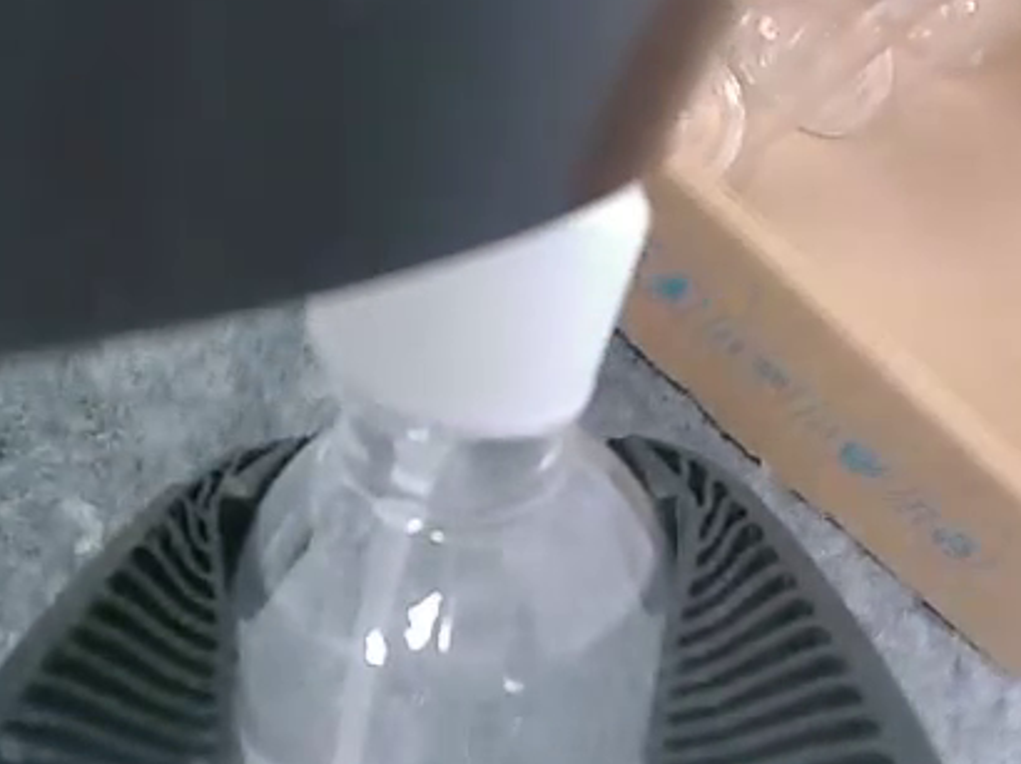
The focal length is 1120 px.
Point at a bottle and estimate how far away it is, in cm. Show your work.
Location: (456, 558)
Edges: (252, 531), (658, 531)
Apparent size = 658 - 252 = 406 px
Real size ~ 4.1 cm
Depth = focal length * real size / apparent size = 1120 * 4.1 / 406 = 11.3 cm
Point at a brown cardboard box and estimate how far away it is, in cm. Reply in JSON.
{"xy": [992, 322], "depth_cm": 26.2}
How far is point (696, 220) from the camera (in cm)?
18.0
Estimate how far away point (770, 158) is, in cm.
25.6
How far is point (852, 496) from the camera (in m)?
0.212
